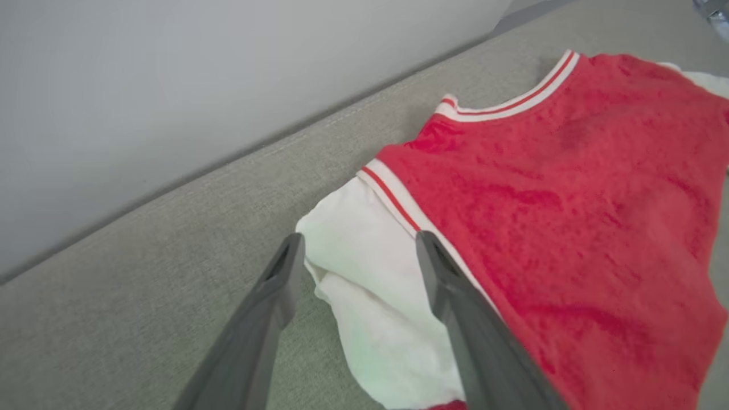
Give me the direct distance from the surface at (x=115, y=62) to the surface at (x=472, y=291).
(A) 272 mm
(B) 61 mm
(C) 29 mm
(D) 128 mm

A

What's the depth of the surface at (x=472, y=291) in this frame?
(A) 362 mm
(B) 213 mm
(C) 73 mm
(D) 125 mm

C

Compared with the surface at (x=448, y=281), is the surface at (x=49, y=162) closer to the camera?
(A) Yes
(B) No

B

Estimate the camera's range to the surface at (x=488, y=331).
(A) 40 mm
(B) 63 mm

B

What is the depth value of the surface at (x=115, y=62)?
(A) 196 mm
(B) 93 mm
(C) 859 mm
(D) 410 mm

A

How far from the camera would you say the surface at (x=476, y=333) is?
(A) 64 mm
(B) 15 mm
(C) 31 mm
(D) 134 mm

A

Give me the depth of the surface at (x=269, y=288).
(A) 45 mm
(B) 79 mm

B

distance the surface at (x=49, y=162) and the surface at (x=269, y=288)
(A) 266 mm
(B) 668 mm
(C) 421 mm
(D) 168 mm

A

